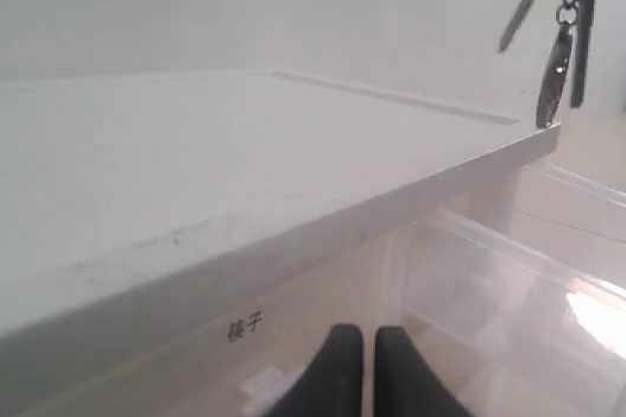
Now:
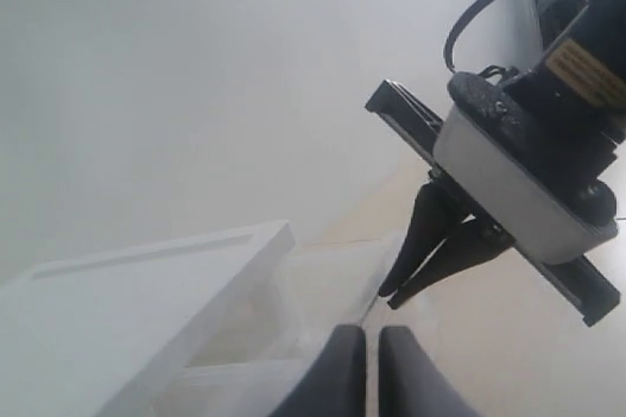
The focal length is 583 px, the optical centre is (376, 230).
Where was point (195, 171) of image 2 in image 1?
[337, 55]
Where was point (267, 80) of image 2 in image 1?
[429, 0]
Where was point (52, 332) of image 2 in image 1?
[238, 105]
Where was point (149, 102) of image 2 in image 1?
out of view
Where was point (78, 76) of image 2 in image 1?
out of view
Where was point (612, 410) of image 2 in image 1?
out of view
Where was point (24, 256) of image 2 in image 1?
[175, 57]
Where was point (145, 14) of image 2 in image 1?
out of view
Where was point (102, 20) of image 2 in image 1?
out of view
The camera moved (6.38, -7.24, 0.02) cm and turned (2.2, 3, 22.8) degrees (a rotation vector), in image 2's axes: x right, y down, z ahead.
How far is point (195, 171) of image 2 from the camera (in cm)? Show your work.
Match in image 1: (337, 55)
Lens distortion: small
Without the rotation = (337, 55) rotated by (-2.2, -3, -22.8) degrees = (247, 112)
Shift in y = 112 − 171 = -59 px
Pixels from centre = 112 − 230 = -118 px
Depth = (focal length × move down − pixels from centre × move ahead) / shift = (583 × (-7.24) − (-118) × 0.02) / (-59) = (-4220.92 − (-2.36)) / (-59) = -4218.56 / (-59) = 71.5 cm
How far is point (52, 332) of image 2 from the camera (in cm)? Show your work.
Match in image 1: (238, 105)
Lens distortion: small
Without the rotation = (238, 105) rotated by (-2.2, -3, -22.8) degrees = (173, 196)
Shift in y = 196 − 332 = -136 px
Pixels from centre = 196 − 230 = -34 px
Depth = (focal length × move down − pixels from centre × move ahead) / shift = (583 × (-7.24) − (-34) × 0.02) / (-136) = (-4220.92 − (-0.68)) / (-136) = -4220.24 / (-136) = 31.0 cm
